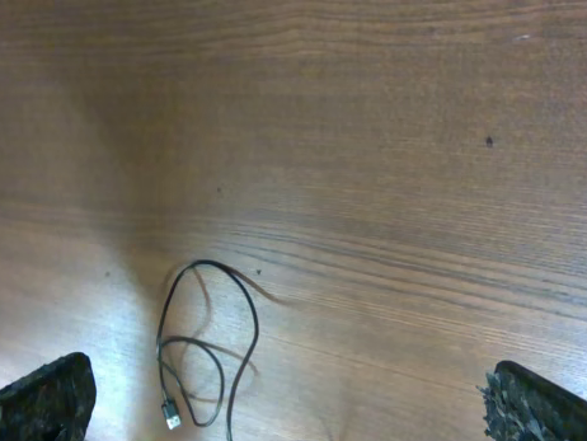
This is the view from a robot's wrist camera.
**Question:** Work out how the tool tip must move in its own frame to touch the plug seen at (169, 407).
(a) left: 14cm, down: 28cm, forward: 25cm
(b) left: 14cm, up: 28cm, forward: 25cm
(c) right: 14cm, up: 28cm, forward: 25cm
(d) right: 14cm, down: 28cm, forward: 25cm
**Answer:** (a) left: 14cm, down: 28cm, forward: 25cm

